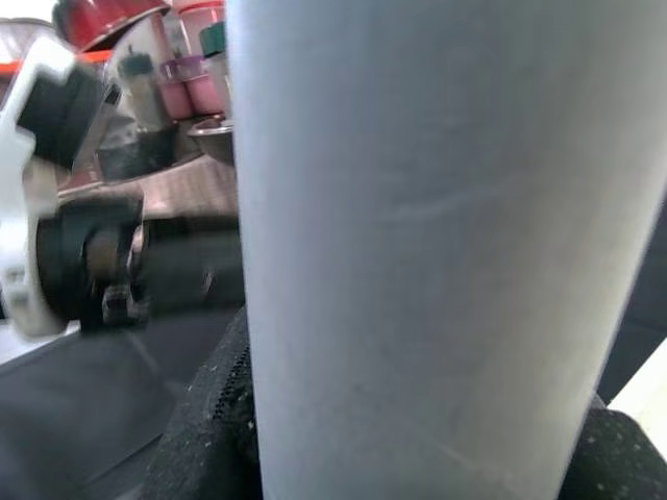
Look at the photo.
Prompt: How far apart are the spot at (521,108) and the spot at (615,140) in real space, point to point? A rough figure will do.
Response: 1 cm

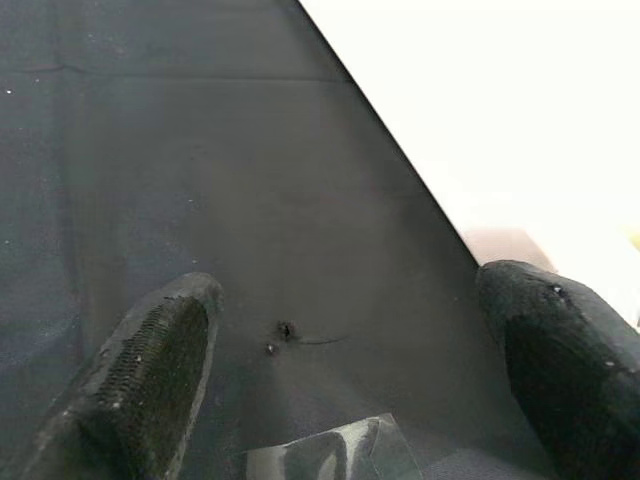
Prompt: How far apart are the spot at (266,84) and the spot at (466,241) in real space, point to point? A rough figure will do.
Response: 15 cm

